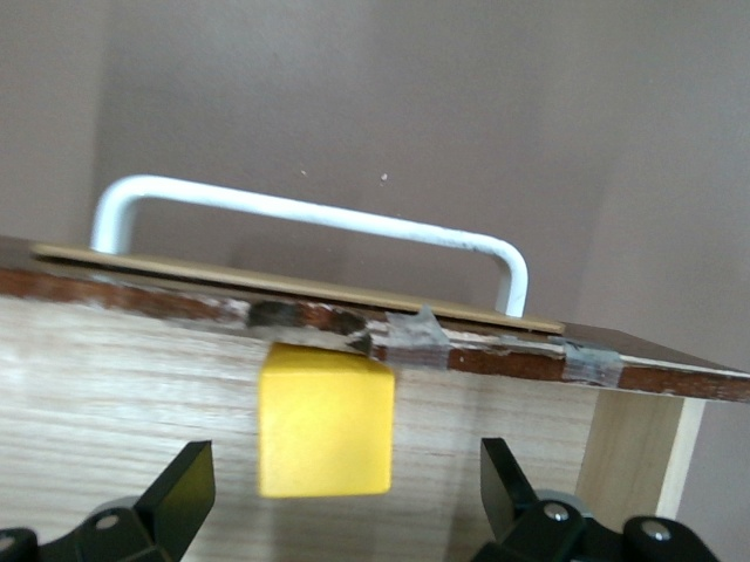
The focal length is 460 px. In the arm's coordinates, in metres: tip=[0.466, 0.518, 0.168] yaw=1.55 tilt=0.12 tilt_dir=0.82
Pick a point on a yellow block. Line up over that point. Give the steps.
Yellow block: at (325, 419)
Spot straight below the gripper: (348, 447)
Gap right in the image ~ -0.007 m
Gap up in the image ~ 0.015 m
Image right, in the arm's axes = (cos(yaw), sin(yaw)) = (cos(1.55), sin(1.55)) = (0.021, 1.000)
Image up, in the arm's axes = (-sin(yaw), cos(yaw)) = (-1.000, 0.021)
Move = gap right * image right + gap up * image up = -0.007 * (0.021, 1.000) + 0.015 * (-1.000, 0.021) = (-0.015, -0.007) m
Target = tip + move = (0.466, 0.518) + (-0.015, -0.007) = (0.451, 0.511) m
Distance to move = sqrt((-0.015)**2 + (-0.007)**2) = 0.017 m
Lined up before the move (within 0.02 m)? 0.017 < 0.02, so yes
